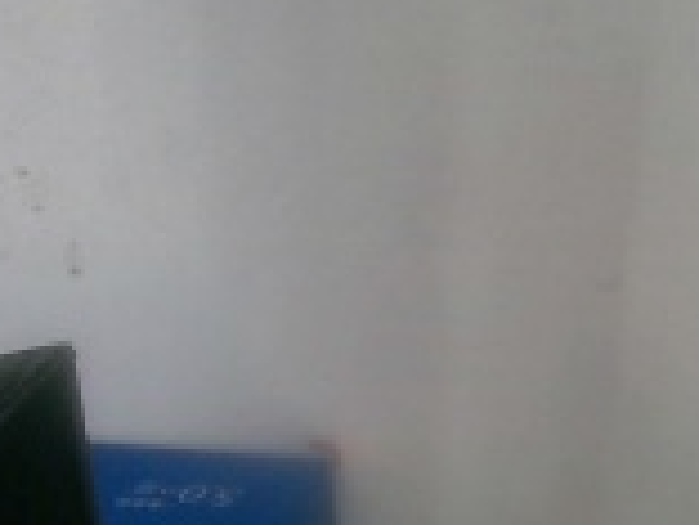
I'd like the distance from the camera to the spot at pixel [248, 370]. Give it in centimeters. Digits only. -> 30.1
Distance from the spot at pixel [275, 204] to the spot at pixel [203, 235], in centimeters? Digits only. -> 2.4
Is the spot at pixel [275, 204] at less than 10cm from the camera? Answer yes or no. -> No
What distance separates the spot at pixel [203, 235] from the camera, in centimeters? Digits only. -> 29.2
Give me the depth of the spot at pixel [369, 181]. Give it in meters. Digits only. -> 0.275
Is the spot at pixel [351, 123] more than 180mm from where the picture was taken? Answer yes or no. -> Yes
